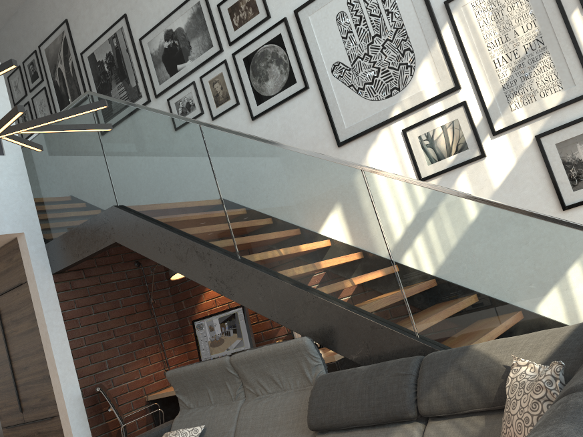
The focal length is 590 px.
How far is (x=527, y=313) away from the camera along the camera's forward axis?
9.04 feet

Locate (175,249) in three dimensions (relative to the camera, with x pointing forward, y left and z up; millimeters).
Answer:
(4101, 802, -213)

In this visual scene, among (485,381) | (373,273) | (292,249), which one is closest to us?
(485,381)

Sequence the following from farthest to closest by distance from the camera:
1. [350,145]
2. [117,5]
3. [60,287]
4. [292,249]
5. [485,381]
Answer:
[117,5]
[60,287]
[350,145]
[292,249]
[485,381]

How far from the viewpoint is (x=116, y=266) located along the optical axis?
18.4ft

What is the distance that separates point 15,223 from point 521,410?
427 centimetres

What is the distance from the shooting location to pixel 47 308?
4947 mm

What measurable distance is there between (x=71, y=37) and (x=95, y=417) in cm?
417

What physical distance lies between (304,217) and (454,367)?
4.09 ft

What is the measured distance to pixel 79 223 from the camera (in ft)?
15.9

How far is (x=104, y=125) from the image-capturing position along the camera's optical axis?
2.56 metres

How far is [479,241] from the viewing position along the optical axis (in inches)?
113

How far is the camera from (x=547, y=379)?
2070 mm

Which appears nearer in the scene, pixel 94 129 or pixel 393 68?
pixel 94 129

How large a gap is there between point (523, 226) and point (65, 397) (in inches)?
152

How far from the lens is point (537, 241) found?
8.87 feet

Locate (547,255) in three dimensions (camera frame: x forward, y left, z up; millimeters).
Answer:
(2680, -1152, -168)

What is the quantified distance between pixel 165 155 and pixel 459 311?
2.29m

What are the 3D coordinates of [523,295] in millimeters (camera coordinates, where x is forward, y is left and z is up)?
(2757, -1074, -358)

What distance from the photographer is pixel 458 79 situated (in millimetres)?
4031

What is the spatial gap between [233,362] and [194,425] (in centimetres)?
54

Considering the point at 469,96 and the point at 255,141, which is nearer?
the point at 255,141

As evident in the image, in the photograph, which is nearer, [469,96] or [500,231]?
[500,231]
